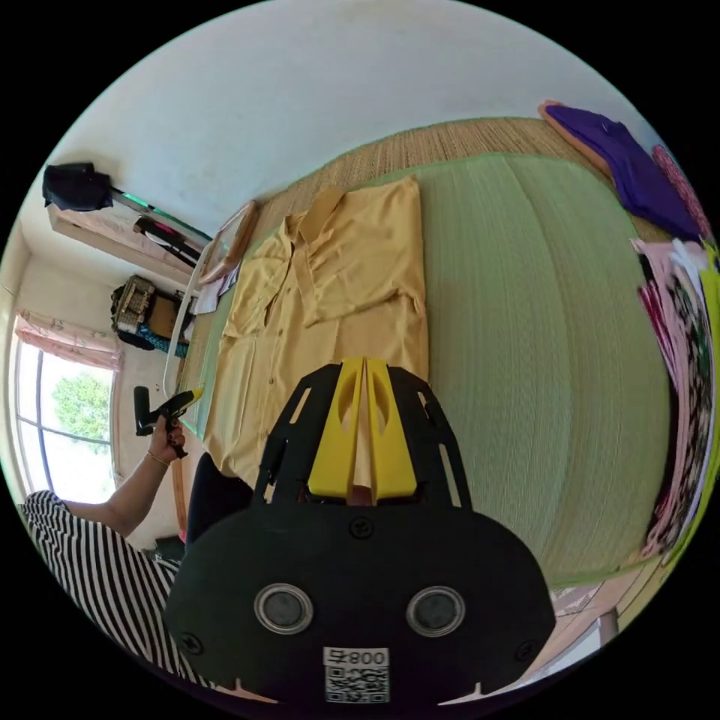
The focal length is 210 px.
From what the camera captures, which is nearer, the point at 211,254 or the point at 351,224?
the point at 351,224

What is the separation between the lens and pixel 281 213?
566 millimetres

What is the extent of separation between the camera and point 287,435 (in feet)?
0.240

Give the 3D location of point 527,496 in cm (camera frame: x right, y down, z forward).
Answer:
(17.7, 13.9, 15.7)

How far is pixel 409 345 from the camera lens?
251 millimetres

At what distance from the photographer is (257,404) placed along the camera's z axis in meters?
0.405

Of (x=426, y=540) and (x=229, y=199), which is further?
(x=229, y=199)

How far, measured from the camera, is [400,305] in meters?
0.280

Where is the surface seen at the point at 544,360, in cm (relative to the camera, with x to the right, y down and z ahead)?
(20.1, -0.6, 18.0)

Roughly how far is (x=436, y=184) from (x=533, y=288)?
0.269 m

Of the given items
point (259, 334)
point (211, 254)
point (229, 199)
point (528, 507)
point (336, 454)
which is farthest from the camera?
point (211, 254)

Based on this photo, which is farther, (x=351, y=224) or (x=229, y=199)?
(x=229, y=199)

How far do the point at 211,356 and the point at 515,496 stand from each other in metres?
0.829

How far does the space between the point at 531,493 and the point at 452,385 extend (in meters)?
0.155

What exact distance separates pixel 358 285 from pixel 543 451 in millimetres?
336

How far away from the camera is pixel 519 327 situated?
201 millimetres

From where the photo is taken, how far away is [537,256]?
7.66 inches

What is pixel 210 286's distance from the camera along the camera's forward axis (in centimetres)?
74.0

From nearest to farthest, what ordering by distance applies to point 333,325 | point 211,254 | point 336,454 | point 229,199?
point 336,454, point 333,325, point 229,199, point 211,254

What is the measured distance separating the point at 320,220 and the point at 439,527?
1.688ft

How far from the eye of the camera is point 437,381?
0.240m

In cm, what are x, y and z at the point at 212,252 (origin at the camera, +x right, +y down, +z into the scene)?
(-72.2, -54.4, 77.4)

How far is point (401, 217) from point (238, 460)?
0.585 m
